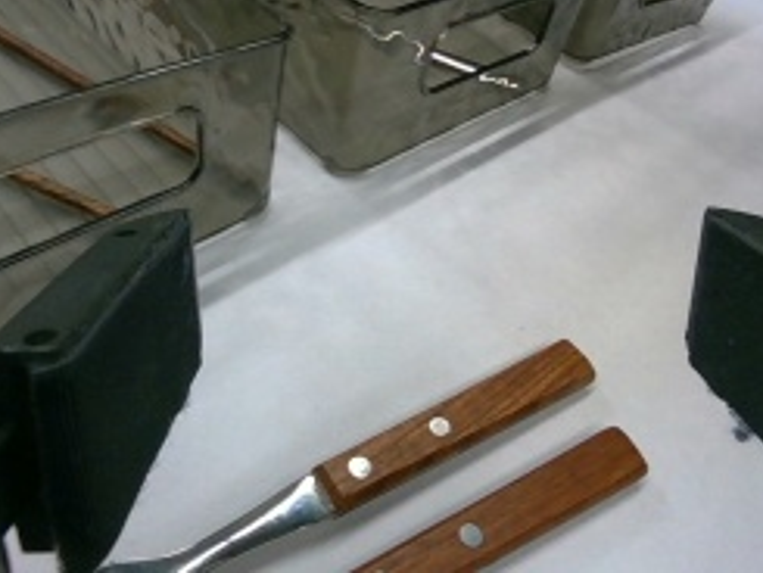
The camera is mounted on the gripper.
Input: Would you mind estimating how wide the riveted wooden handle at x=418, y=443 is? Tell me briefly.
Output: Somewhere near 0.014 metres.
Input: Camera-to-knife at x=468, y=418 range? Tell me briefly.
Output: 0.194 metres from the camera.
